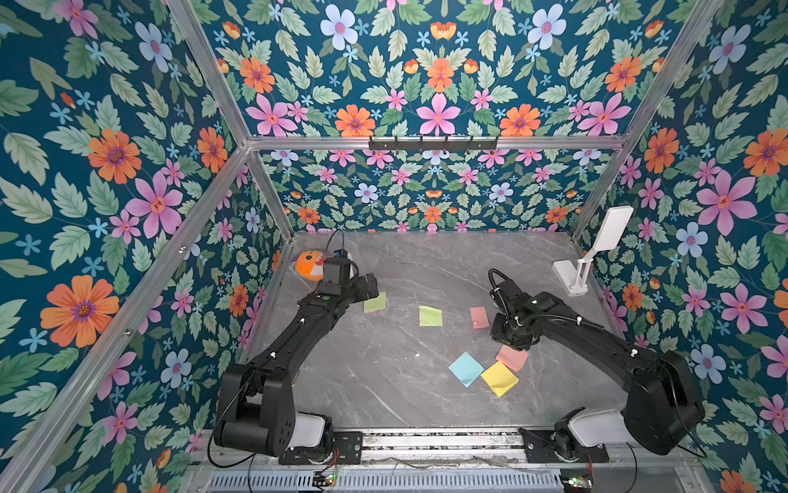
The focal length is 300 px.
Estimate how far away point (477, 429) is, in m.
0.79
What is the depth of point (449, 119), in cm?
91.1
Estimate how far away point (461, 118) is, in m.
0.90
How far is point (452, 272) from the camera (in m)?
1.10
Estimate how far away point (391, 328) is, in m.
0.97
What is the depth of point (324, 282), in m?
0.68
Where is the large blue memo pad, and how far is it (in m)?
(466, 368), 0.882 m
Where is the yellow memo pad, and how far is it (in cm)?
(499, 378), 85.8 cm
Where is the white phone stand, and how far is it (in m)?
(573, 282), 1.013 m
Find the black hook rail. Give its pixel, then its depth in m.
(376, 143), 0.936 m
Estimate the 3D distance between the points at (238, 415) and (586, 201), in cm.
123.3
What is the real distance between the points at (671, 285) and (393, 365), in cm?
80.5
